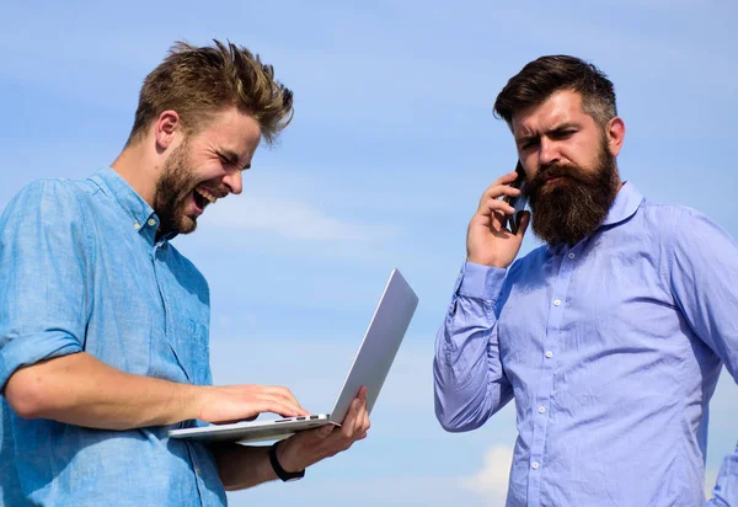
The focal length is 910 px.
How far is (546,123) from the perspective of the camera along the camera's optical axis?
4363mm

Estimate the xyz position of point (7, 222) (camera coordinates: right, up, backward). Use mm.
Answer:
(-1329, 115, -3350)

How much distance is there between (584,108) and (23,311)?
272 centimetres

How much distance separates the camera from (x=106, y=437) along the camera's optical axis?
3330mm

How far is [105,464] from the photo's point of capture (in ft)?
10.8

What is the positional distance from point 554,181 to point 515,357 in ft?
2.85

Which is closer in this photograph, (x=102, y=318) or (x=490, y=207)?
(x=102, y=318)

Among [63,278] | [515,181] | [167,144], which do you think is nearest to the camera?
[63,278]

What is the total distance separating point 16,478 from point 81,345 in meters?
0.63

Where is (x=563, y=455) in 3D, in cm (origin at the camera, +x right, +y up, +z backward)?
(82, -85, -381)

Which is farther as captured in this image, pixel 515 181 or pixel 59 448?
pixel 515 181

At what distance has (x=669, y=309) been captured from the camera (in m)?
3.90

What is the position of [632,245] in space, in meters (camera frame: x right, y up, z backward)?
(1.19, 0.04, -4.09)

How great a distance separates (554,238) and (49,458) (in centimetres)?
243

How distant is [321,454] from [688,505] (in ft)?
5.13

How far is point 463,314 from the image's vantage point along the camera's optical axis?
14.5 feet

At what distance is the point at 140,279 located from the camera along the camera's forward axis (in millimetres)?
3648

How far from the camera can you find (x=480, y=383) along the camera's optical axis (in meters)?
4.36

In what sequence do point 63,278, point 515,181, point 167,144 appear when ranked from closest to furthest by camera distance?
point 63,278 → point 167,144 → point 515,181

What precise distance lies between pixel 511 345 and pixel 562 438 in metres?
0.58

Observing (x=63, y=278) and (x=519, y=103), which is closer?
(x=63, y=278)

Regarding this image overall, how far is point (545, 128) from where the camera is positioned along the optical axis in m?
4.37

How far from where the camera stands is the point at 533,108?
175 inches
